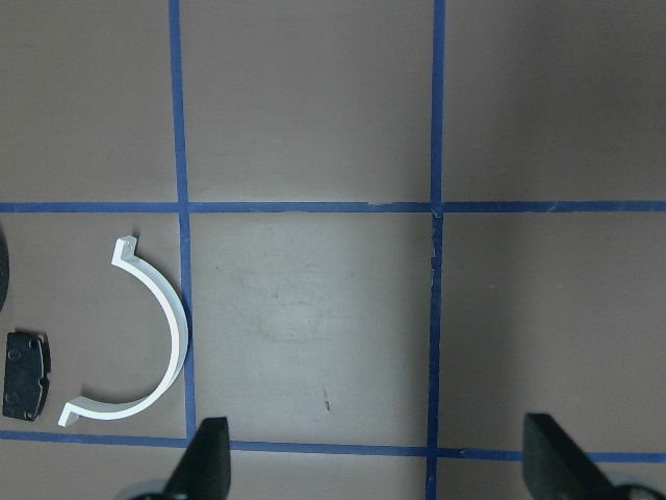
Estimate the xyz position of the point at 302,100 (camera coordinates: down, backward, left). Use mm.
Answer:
(-138, -441, 31)

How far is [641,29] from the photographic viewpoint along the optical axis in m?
0.413

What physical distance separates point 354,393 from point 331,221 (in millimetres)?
169

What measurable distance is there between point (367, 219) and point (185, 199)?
0.174 metres

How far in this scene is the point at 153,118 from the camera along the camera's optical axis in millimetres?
452

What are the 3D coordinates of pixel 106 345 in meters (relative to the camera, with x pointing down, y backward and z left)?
(0.094, -0.484, 0.230)

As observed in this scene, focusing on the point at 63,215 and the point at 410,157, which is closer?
the point at 410,157

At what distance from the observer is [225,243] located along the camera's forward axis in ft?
1.517

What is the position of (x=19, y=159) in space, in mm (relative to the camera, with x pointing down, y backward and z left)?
(-89, -466, 307)

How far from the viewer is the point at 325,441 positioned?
48.0cm

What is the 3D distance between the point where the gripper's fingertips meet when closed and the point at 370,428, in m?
0.337

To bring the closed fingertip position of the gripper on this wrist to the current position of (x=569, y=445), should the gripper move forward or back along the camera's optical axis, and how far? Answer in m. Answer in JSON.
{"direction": "back", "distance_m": 0.037}

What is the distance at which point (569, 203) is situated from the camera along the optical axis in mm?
436

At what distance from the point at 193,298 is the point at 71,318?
0.128 m

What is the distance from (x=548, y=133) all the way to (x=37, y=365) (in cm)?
53.7

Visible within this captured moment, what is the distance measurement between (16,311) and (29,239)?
0.077 metres

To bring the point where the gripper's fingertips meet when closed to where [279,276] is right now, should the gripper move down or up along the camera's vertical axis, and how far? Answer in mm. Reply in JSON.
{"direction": "up", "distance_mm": 34}

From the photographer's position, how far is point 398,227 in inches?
17.67

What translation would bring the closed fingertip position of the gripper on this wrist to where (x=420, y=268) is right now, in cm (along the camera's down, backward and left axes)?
(-4.2, -29.2, -6.7)

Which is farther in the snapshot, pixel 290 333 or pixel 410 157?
pixel 290 333

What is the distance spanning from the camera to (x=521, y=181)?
436 mm

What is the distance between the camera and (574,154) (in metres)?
0.430

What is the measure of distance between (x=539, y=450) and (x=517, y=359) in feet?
1.137

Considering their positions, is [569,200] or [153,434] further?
[153,434]

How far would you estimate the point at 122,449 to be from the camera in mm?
497
